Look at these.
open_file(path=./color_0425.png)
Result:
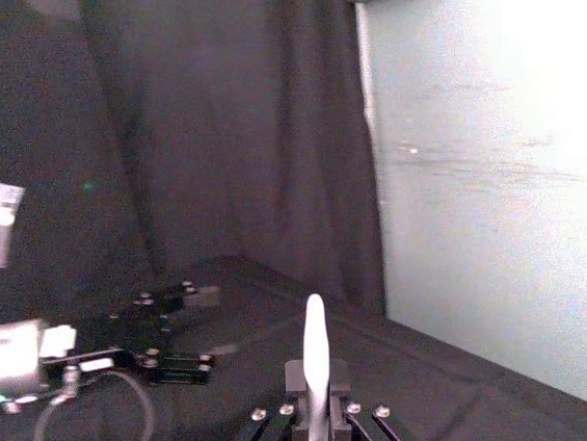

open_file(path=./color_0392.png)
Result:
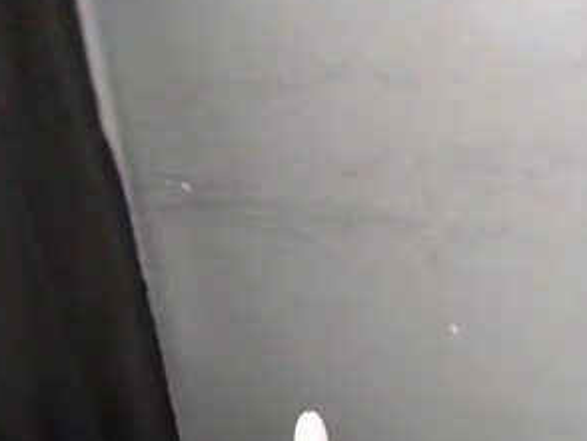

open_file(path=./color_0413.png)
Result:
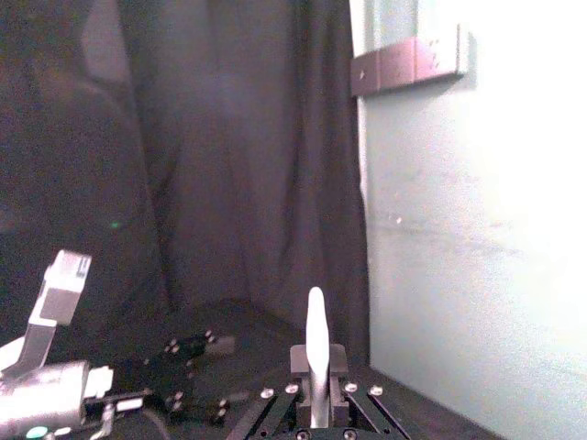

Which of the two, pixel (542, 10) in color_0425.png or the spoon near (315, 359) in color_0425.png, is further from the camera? pixel (542, 10) in color_0425.png
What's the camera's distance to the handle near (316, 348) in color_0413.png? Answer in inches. 5.6
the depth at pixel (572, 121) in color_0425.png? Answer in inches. 22.3
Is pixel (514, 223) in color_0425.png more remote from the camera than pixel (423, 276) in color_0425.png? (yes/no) no
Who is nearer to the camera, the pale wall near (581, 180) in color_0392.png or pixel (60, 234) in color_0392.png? pale wall near (581, 180) in color_0392.png
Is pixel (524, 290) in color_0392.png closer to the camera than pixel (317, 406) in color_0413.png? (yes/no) no
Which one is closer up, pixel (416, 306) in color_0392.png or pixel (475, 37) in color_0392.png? pixel (475, 37) in color_0392.png
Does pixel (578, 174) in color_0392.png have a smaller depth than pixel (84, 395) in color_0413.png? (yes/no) no
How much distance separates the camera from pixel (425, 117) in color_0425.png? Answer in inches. 29.2
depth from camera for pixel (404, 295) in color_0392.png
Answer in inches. 30.9
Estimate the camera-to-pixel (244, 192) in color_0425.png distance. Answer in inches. 31.2
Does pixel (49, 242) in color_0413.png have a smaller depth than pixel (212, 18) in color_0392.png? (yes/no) yes
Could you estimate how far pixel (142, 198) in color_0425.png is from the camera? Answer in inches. 28.1
